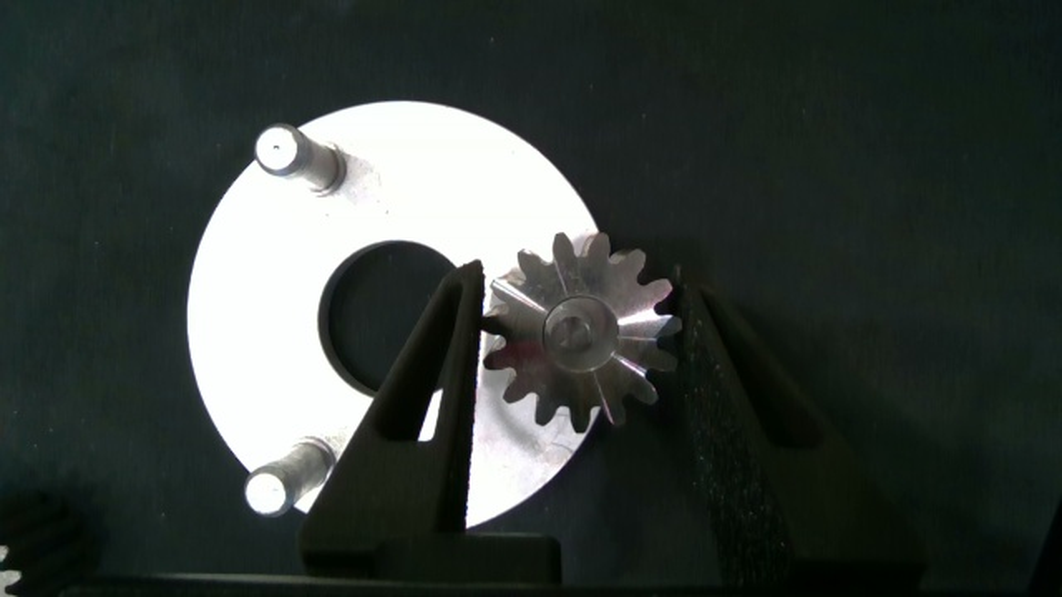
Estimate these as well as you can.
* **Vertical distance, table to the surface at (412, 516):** 108 mm
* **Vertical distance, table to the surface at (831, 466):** 99 mm
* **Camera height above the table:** 173 mm
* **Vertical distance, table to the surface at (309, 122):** 0 mm
